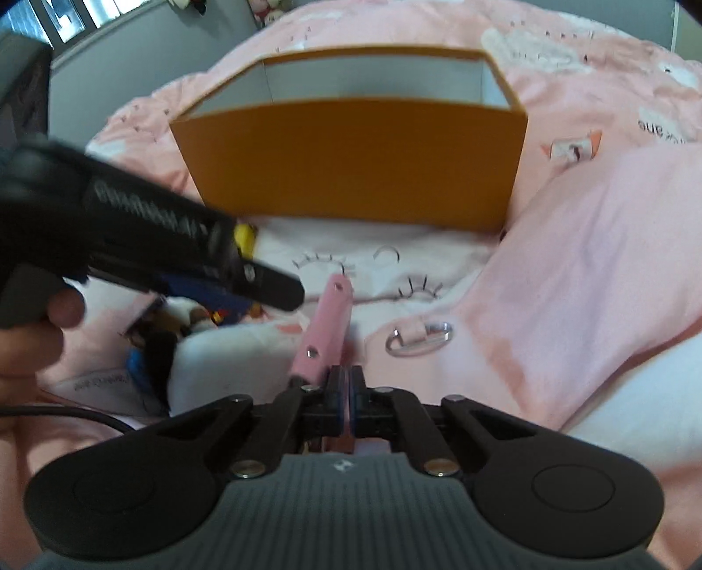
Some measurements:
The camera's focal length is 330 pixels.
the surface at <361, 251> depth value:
290 millimetres
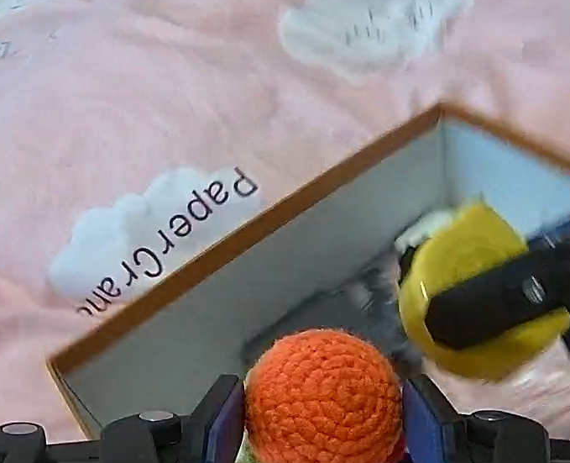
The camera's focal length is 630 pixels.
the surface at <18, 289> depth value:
460 millimetres
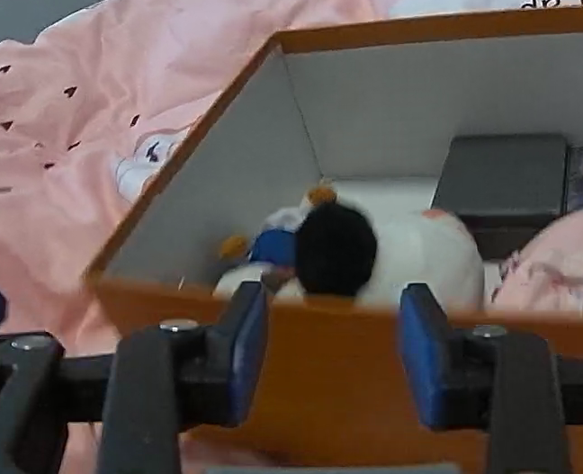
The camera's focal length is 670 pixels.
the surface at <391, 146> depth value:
433 millimetres
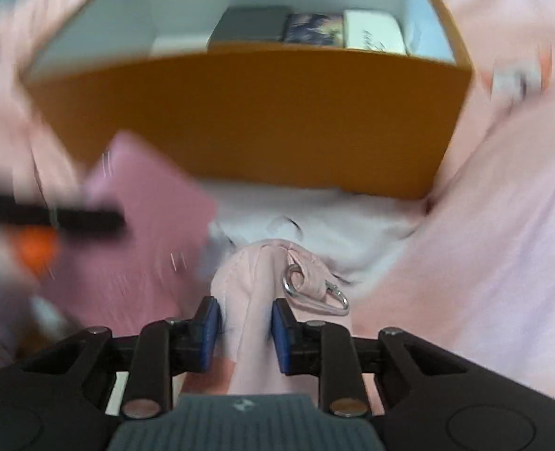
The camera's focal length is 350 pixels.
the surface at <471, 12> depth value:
281 millimetres
